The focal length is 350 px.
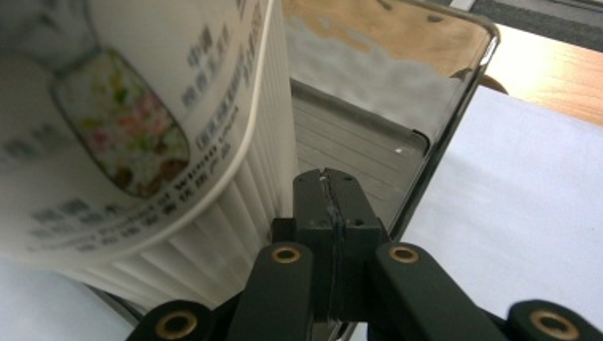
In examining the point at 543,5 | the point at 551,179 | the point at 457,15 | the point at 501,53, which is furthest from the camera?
the point at 543,5

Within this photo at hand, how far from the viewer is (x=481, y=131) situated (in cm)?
20.2

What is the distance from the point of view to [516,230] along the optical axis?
171mm

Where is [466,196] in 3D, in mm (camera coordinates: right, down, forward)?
(86, 14, 181)

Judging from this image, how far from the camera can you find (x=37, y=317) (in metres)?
0.156

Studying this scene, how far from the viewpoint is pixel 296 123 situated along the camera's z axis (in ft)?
0.680

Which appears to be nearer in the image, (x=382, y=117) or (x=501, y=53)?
(x=382, y=117)

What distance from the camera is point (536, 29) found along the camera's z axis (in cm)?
117.3

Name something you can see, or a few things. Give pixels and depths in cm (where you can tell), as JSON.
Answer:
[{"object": "shiny end wall", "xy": [385, 83], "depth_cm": 18.7}, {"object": "ribbed cream bottle", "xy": [115, 107]}]

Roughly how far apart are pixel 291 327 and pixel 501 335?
0.031 metres

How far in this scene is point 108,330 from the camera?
0.501 ft

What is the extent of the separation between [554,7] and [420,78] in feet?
4.698

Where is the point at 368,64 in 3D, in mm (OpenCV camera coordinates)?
(35, -55, 183)

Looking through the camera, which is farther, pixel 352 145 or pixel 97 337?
pixel 352 145

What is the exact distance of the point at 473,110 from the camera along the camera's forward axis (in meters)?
0.210

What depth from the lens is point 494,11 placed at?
4.014 feet

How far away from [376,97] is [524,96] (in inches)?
4.58

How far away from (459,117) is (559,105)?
0.558 ft
